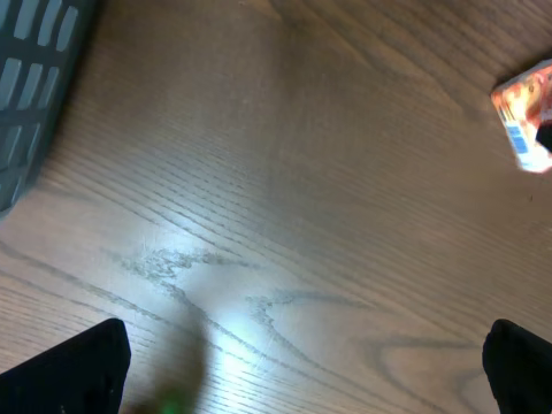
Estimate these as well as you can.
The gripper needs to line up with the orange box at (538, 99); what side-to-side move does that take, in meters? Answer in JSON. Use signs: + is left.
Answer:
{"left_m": -0.175}
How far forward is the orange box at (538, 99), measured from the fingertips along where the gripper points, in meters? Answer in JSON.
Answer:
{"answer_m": 0.214}
